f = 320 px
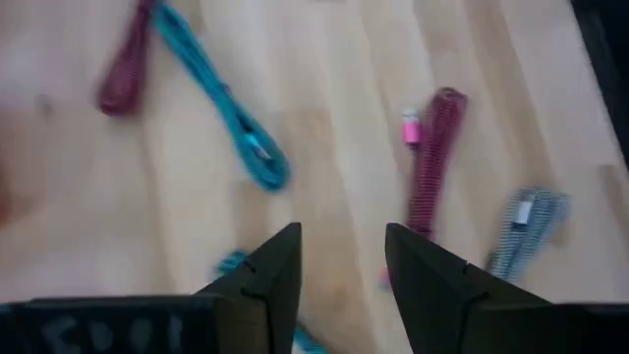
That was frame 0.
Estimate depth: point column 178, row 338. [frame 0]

~36 mm

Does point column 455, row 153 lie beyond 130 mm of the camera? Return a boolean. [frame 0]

true

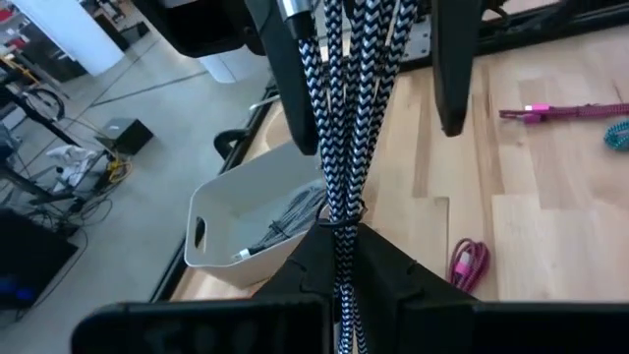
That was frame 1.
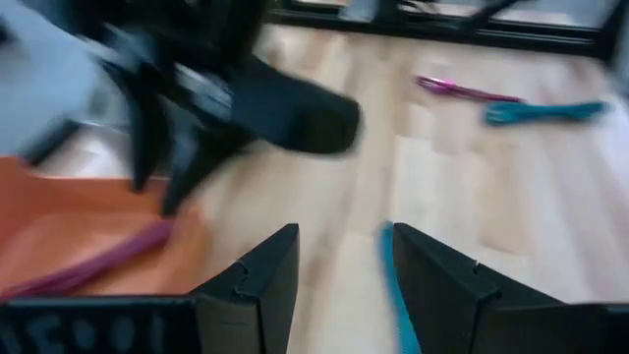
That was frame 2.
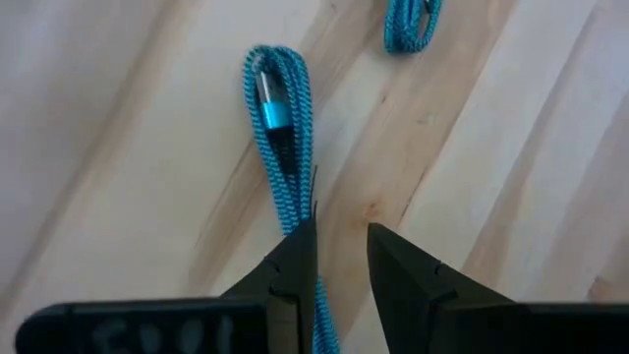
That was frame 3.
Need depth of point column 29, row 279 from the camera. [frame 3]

~128 mm

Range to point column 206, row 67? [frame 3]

~135 mm

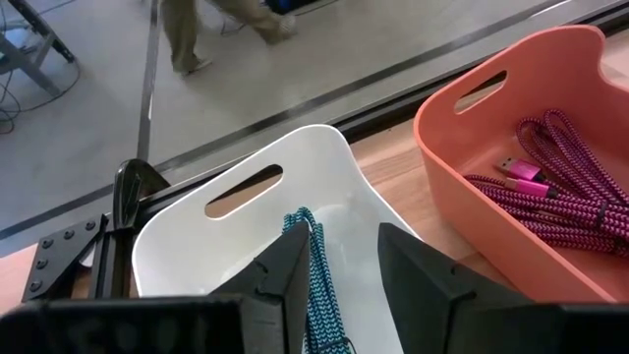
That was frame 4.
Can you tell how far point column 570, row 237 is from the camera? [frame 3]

~189 mm

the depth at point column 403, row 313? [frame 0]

~89 mm

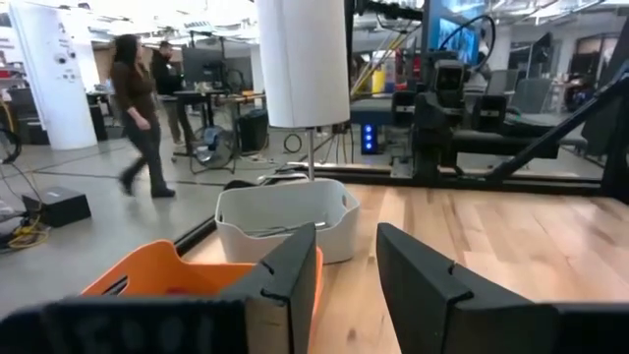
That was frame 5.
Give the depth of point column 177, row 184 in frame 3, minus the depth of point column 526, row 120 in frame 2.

-287 mm

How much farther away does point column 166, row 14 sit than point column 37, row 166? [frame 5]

~794 mm

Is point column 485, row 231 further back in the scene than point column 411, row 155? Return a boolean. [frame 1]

false

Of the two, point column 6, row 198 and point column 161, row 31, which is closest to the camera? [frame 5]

point column 6, row 198

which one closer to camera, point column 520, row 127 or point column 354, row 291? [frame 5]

point column 354, row 291

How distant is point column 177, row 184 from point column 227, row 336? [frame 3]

~114 mm

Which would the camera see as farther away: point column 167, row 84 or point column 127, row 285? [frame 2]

point column 127, row 285

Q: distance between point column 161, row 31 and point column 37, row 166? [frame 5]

~2242 mm

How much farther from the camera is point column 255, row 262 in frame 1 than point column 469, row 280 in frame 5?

297 mm

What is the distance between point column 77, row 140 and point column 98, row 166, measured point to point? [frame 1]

~555 mm

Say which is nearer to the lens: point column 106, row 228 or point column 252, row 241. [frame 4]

point column 252, row 241

